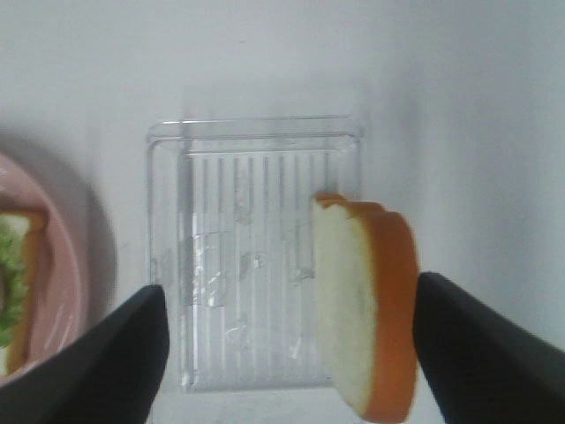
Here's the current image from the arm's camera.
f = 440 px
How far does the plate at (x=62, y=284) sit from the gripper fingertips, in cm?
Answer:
My estimate: 24.7 cm.
